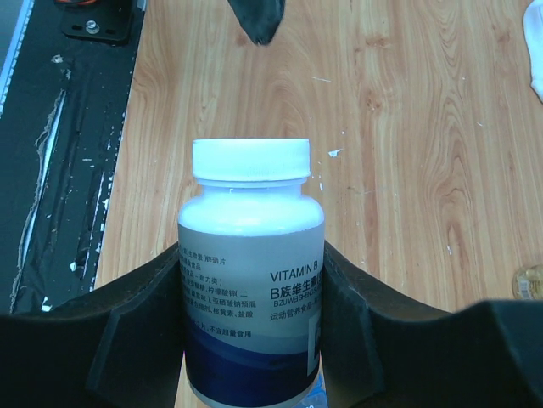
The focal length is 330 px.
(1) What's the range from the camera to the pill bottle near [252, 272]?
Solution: 9.3 centimetres
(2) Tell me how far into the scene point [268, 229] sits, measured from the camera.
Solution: 9.2 centimetres
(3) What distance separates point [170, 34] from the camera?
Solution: 38.0 centimetres
